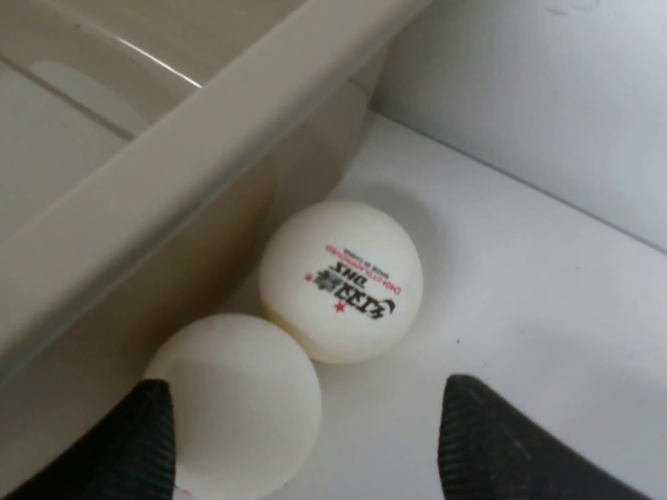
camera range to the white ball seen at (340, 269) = 13.3 centimeters
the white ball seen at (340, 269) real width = 3.6 centimeters
